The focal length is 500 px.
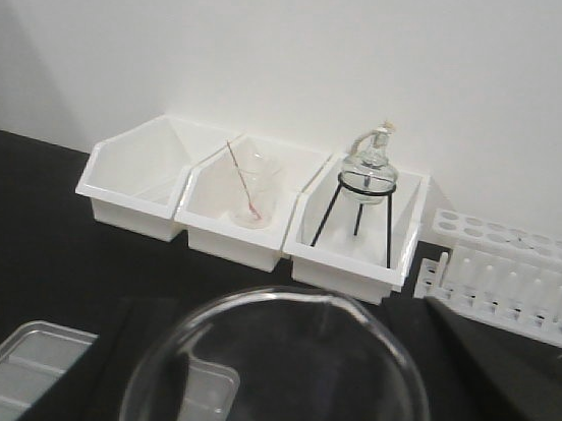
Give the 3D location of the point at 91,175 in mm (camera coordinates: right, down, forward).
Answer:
(-269, -50, 715)

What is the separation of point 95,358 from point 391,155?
2.383 feet

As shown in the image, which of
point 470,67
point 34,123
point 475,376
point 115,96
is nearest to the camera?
point 475,376

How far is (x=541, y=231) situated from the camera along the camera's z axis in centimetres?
75.0

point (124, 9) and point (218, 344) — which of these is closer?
point (218, 344)

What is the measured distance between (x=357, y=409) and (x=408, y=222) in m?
0.580

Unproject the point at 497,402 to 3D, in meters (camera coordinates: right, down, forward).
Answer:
(0.033, 0.029, 0.077)

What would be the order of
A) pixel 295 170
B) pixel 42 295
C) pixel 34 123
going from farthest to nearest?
1. pixel 34 123
2. pixel 295 170
3. pixel 42 295

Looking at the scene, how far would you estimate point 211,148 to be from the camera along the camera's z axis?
2.821 feet

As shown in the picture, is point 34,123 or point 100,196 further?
point 34,123

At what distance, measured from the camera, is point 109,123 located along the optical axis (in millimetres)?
931

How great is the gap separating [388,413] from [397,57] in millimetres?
691

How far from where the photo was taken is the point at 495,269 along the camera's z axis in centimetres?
64.3

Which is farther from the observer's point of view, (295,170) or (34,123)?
(34,123)

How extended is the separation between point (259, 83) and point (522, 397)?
0.766 metres

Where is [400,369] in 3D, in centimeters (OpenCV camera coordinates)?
(2.2, 2.9, 9.3)

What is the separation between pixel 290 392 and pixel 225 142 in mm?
752

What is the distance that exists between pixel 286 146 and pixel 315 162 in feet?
0.183

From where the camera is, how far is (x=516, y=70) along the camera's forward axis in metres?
0.674

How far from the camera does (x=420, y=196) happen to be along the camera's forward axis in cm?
69.4

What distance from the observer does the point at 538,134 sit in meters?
0.697

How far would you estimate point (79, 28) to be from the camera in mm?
872

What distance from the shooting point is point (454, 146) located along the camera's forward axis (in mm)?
741
